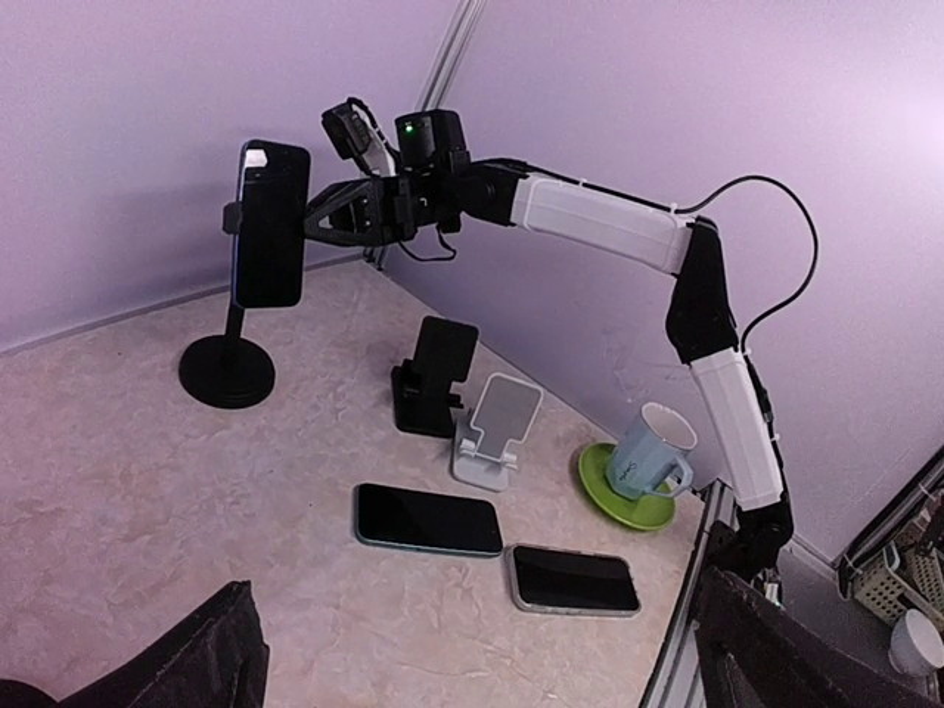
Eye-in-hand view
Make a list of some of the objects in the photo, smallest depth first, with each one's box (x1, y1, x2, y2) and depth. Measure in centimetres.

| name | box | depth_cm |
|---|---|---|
| black smartphone | [232, 140, 311, 308] | 42.2 |
| black smartphone | [507, 544, 640, 617] | 47.9 |
| black smartphone | [355, 484, 503, 556] | 48.6 |
| black phone stand | [178, 202, 276, 410] | 53.5 |
| white phone stand | [451, 373, 544, 491] | 57.3 |
| light blue mug | [606, 403, 698, 500] | 58.2 |
| black phone stand | [391, 317, 478, 438] | 59.6 |
| green saucer | [578, 442, 676, 531] | 62.7 |

